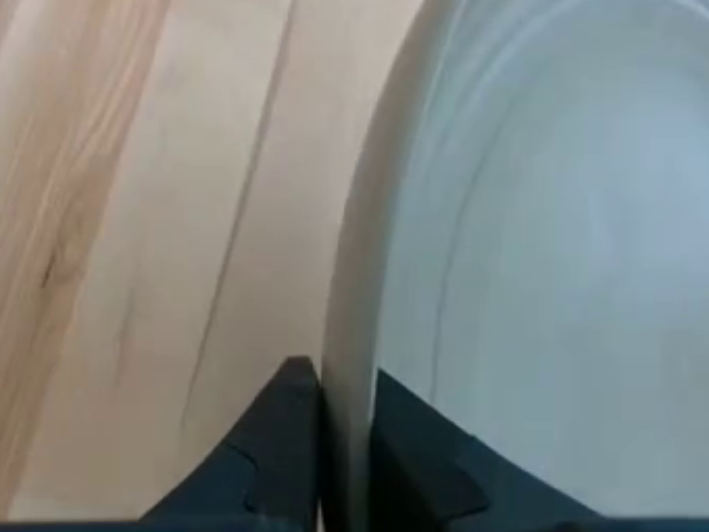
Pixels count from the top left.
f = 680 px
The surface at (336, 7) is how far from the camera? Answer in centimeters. 26.7 centimeters or so.
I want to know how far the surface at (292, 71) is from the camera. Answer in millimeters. That's 250 millimeters.
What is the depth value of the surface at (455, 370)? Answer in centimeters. 13.2 centimeters.
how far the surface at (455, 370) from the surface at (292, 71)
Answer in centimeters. 15.5 centimeters or so.
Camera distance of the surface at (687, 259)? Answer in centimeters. The camera is 16.4 centimeters from the surface at (687, 259).
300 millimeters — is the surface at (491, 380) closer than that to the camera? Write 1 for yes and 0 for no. 1
